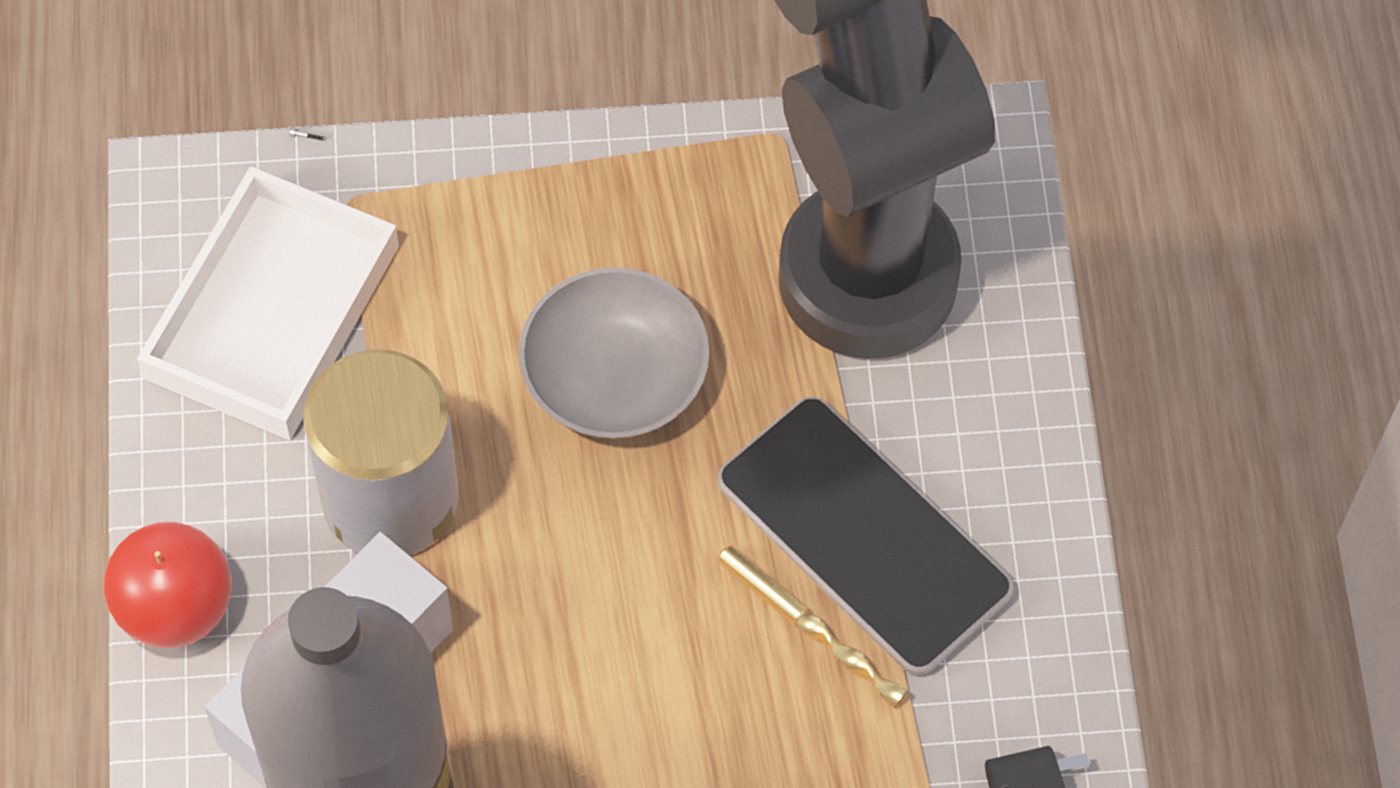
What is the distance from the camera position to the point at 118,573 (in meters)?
1.716

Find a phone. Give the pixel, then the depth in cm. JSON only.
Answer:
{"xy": [865, 535], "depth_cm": 177.8}

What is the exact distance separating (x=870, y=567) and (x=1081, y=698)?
13.1 centimetres

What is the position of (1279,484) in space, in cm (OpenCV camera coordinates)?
(45.6, 7.1, 261.3)

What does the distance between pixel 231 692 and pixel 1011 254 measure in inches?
19.99

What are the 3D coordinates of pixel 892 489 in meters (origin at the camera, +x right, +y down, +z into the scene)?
(0.104, 0.052, 1.790)

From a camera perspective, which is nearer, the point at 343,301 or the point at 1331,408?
the point at 343,301

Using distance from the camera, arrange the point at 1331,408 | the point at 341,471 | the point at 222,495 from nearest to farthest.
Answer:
the point at 341,471, the point at 222,495, the point at 1331,408

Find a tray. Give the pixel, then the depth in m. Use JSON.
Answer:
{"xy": [268, 302], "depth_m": 1.841}

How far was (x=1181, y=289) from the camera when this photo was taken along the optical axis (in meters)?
2.689

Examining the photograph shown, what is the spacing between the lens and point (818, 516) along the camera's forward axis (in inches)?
70.17

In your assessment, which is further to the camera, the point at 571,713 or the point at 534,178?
the point at 534,178

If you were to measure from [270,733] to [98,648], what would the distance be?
1.098 m

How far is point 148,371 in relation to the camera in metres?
1.810

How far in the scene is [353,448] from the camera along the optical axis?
5.526 feet

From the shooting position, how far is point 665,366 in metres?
1.825

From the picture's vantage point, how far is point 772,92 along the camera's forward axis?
2.766 metres

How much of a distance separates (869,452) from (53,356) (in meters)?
1.047

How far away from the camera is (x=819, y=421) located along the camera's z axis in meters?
1.807
